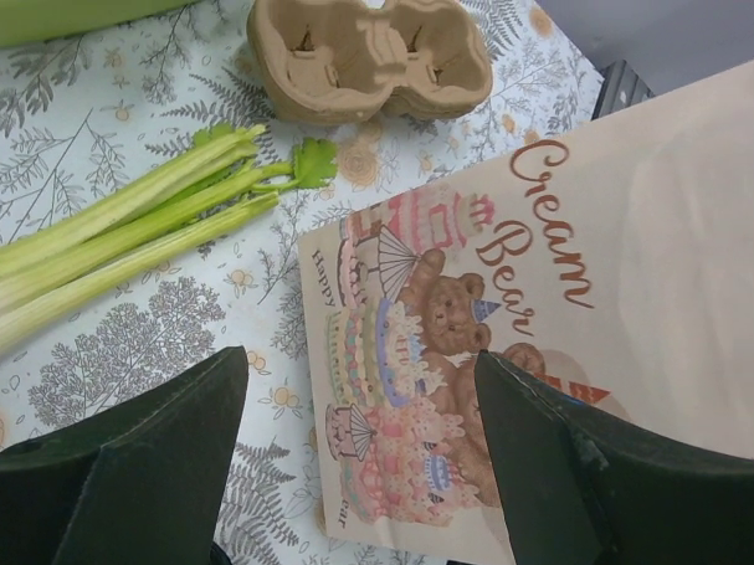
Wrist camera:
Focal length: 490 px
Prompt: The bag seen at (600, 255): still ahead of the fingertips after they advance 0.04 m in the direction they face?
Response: Yes

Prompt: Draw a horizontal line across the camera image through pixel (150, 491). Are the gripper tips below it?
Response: No

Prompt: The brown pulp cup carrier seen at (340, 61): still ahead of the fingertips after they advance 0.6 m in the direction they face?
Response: No

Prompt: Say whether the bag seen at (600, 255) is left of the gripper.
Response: No

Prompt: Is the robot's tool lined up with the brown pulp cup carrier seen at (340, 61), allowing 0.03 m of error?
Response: No

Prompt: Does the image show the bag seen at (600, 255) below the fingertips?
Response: No

